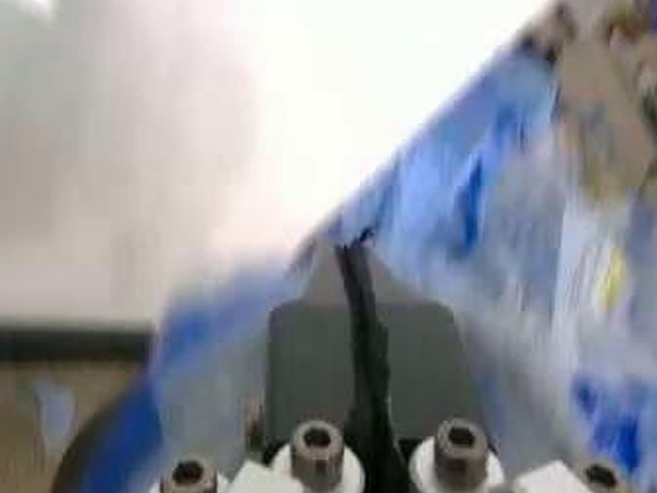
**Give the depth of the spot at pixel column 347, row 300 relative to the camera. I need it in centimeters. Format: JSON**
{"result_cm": 12.4}

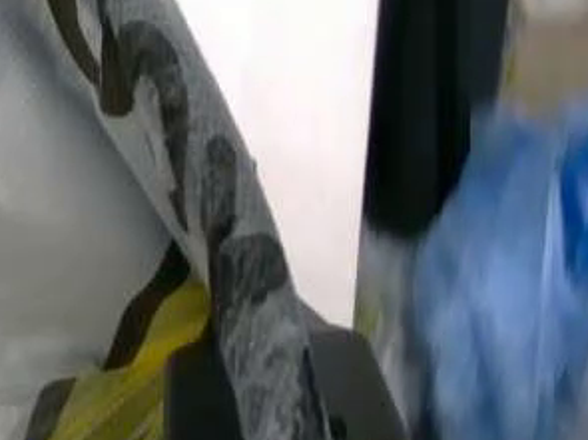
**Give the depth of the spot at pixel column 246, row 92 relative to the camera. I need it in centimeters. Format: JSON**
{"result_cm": 40.9}

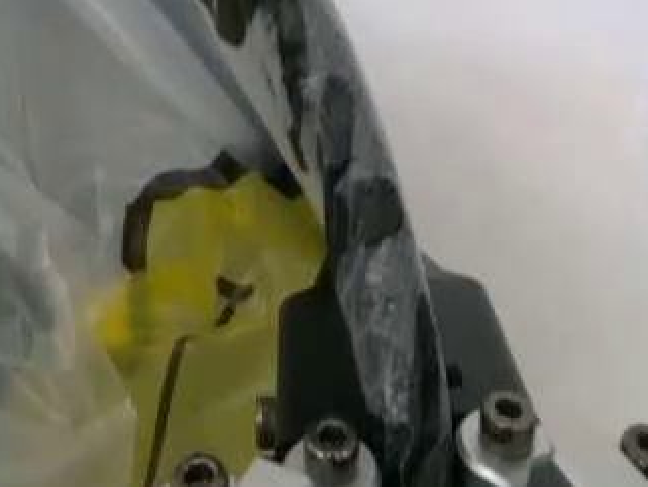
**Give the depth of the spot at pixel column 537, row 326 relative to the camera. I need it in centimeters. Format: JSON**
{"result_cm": 38.9}

